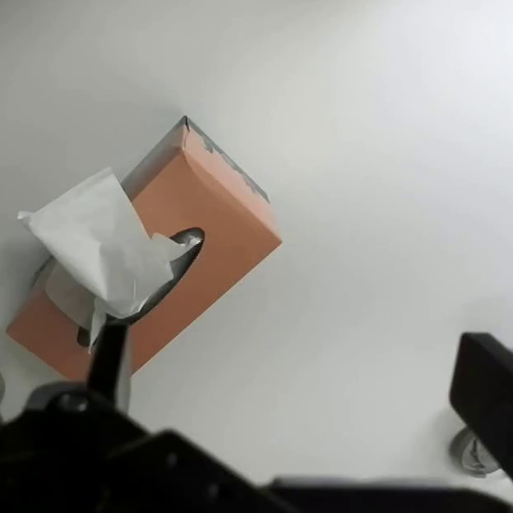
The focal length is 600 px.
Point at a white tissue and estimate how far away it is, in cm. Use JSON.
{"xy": [110, 272], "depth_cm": 44.2}
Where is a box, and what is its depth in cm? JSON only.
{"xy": [191, 190], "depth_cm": 48.1}
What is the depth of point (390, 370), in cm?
71.1
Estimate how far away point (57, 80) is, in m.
0.564
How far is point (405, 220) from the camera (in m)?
0.626
